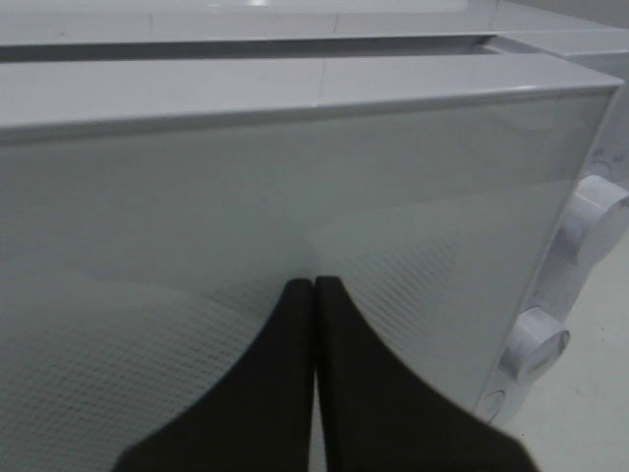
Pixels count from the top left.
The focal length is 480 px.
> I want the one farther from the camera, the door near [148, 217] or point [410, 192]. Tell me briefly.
Of the door near [148, 217] and point [410, 192], the one farther from the camera is point [410, 192].
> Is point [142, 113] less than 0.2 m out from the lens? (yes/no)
Yes.
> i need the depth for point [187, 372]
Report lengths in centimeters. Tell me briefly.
The distance from the camera to point [187, 372] is 12.2 cm.
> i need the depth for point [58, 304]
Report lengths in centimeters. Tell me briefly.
In this image, the depth of point [58, 304] is roughly 9.8 cm.
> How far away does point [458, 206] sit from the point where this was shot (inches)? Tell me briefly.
The z-distance from the camera to point [458, 206] is 5.5 in.
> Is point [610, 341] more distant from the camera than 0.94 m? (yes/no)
No.
